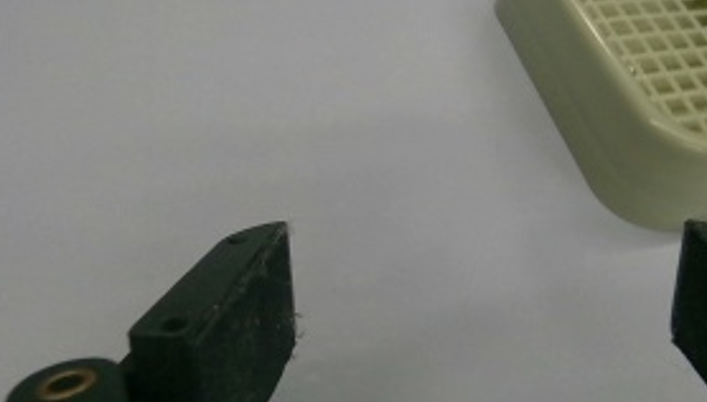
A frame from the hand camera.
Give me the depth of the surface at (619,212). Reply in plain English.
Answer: Its depth is about 0.151 metres.
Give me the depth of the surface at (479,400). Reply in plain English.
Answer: Its depth is about 0.124 metres.
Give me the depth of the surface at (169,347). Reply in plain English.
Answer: Its depth is about 0.064 metres.
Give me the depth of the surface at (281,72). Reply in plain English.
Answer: Its depth is about 0.191 metres.
